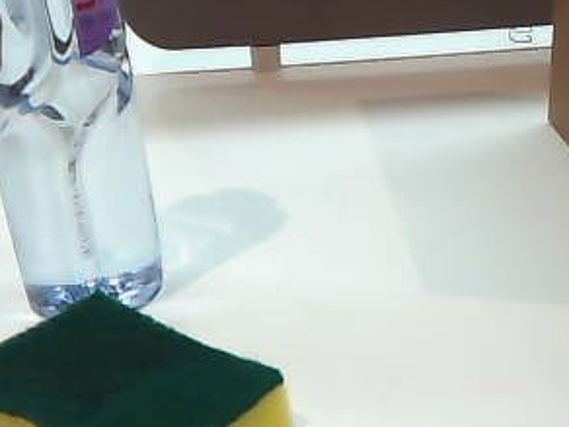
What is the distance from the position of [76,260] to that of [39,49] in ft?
0.30

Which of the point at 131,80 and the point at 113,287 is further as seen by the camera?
the point at 113,287

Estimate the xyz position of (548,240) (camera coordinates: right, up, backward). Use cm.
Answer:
(13.7, -1.4, -44.9)

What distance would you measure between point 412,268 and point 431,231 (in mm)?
41

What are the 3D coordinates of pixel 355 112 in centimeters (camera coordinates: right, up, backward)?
(5.0, 7.1, -62.3)

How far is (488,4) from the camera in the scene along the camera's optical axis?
682 mm

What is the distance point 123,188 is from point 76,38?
0.07 m

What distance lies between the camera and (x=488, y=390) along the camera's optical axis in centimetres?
34.7

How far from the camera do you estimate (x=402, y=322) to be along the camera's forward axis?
39.3cm

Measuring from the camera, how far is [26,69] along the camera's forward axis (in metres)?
0.36

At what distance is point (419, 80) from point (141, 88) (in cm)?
20.9

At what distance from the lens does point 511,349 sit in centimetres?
37.0

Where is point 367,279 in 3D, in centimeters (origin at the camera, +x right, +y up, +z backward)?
(4.0, -3.2, -42.7)

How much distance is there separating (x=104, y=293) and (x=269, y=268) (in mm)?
95

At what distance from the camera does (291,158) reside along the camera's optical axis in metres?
0.56

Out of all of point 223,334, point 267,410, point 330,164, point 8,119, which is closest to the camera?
point 267,410

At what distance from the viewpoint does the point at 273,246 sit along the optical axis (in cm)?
46.3

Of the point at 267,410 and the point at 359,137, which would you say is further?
the point at 359,137

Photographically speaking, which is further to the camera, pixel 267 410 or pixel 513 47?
pixel 513 47

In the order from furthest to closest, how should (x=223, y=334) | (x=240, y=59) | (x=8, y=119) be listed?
(x=240, y=59)
(x=223, y=334)
(x=8, y=119)

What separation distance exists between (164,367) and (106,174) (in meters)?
0.10

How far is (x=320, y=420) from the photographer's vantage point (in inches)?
13.37

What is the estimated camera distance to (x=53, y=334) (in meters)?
0.35
